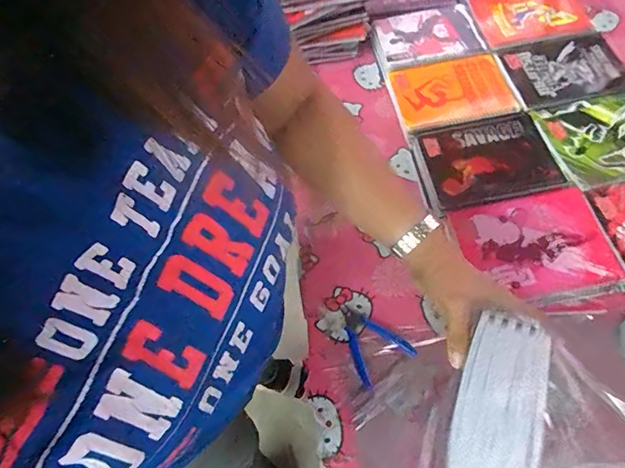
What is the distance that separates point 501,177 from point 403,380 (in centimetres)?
34.9

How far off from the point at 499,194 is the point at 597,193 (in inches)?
5.49

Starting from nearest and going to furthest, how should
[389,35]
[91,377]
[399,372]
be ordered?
[91,377] < [399,372] < [389,35]

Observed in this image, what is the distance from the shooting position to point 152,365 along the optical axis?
0.241m

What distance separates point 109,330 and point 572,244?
615 mm

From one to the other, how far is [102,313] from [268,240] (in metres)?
0.118

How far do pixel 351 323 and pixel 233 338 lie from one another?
378mm

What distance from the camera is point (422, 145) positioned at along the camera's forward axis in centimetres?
73.6

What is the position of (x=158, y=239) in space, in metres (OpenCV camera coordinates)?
(-0.086, 0.003, 0.244)

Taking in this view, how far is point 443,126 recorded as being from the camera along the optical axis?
761 mm

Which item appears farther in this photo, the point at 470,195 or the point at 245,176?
the point at 470,195

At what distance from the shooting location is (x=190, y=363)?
0.258m

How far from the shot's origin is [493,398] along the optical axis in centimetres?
35.2

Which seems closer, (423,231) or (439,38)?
(423,231)

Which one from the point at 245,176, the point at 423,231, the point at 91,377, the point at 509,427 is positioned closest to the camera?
the point at 91,377

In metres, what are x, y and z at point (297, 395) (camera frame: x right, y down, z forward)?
(-0.042, 0.457, 1.233)

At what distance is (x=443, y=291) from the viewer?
0.427 meters

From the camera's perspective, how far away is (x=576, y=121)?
2.371 ft

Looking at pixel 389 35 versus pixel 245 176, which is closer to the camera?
pixel 245 176

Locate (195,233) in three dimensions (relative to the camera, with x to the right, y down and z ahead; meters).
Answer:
(-0.070, 0.000, 0.263)

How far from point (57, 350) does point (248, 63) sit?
19.5cm

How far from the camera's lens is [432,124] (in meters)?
0.766

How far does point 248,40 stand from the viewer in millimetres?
271
